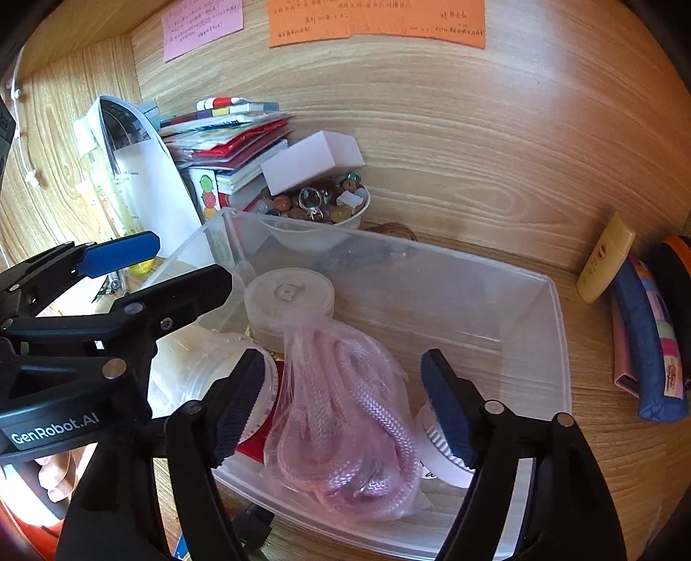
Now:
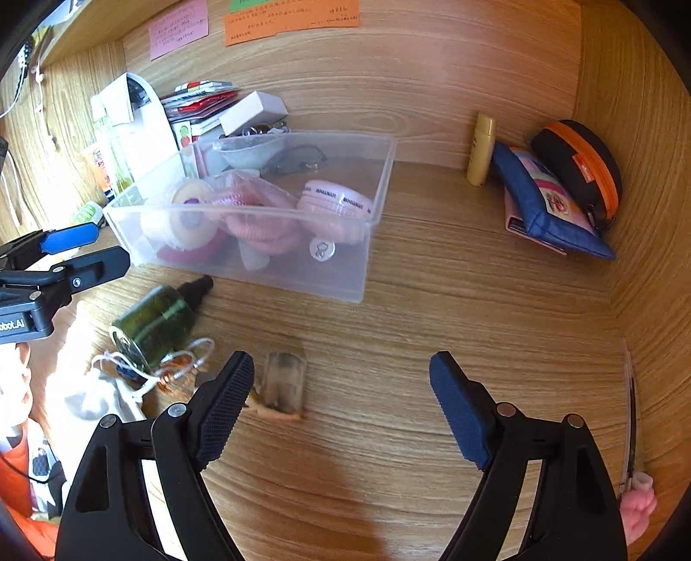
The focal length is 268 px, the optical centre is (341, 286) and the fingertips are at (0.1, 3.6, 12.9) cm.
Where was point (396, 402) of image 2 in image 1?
out of view
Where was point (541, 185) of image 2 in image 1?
[665, 349]
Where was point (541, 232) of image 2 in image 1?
[650, 416]
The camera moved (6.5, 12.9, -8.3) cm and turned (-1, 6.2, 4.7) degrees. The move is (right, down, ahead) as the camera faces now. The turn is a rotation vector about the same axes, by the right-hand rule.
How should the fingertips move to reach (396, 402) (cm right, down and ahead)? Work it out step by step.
Match in image 1: out of view, so can't triangulate
Depth ≈ 14.1 cm
Right of the camera ≈ 3.1 cm
Down from the camera ≈ 6.6 cm
From the fingertips = (right, down, depth) - fingertips = (3.1, 6.6, 14.1) - (0.1, 3.6, 12.9) = (3.0, 3.0, 1.2) cm
Is that point where the fingertips would close? no
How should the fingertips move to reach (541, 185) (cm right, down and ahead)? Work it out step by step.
Match in image 1: (665, 349)
Lens distortion: too large to triangulate
Depth ≈ 19.5 cm
Right of the camera ≈ 19.8 cm
Down from the camera ≈ -10.1 cm
From the fingertips = (right, down, depth) - fingertips = (19.8, -10.1, 19.5) - (0.1, 3.6, 12.9) = (19.7, -13.7, 6.6) cm
Is that point where the fingertips would close? no
